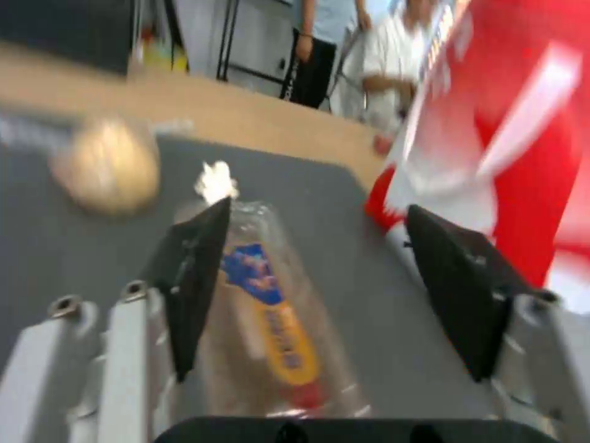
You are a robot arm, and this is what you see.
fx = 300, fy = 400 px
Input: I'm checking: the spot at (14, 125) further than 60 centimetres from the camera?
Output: No.
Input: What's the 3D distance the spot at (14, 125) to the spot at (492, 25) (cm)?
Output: Just about 50.3 centimetres.
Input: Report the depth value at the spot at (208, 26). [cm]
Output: Estimated at 279.2 centimetres.
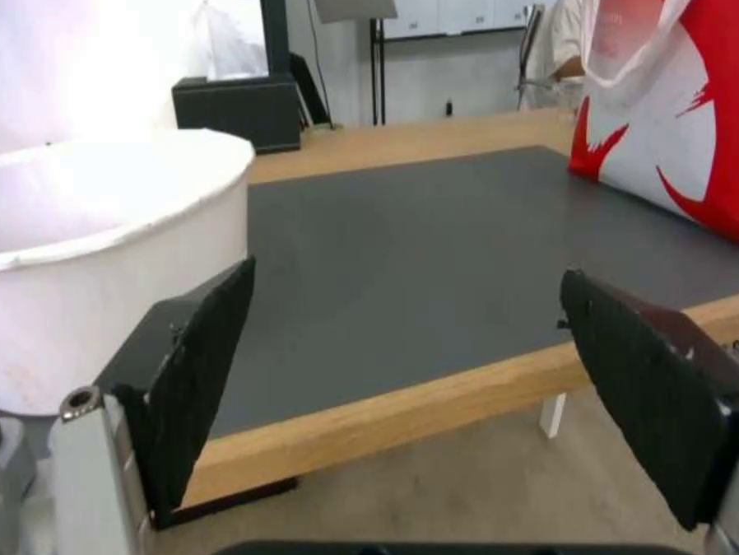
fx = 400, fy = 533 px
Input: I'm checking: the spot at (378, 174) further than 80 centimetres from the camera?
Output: No.
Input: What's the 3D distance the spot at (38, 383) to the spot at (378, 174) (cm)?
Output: Just about 44.7 centimetres.
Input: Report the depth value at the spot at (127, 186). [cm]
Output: Estimated at 38.4 centimetres.
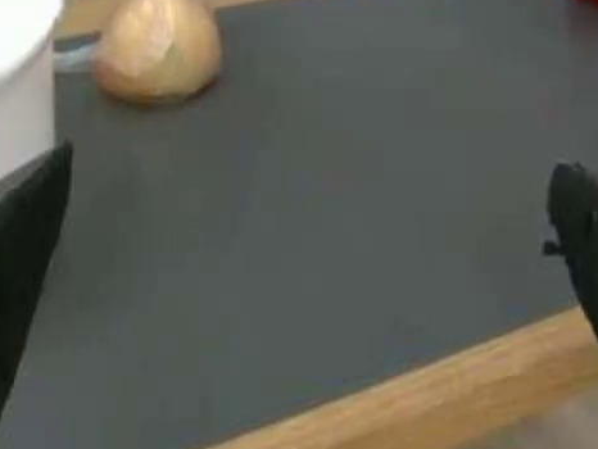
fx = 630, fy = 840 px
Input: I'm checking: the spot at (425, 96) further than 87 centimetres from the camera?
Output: No.
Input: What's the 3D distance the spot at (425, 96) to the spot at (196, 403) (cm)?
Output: Just about 24.8 centimetres.
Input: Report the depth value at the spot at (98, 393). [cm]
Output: Estimated at 23.8 centimetres.
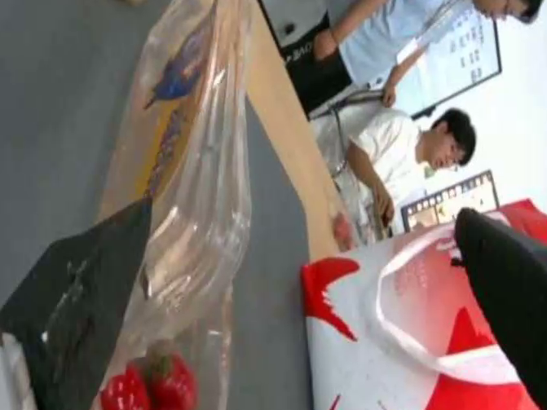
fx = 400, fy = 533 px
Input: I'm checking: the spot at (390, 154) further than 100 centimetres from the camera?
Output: Yes.
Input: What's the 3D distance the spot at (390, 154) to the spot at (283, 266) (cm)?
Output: Just about 194.8 centimetres.
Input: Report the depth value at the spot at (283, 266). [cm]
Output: Estimated at 48.4 centimetres.
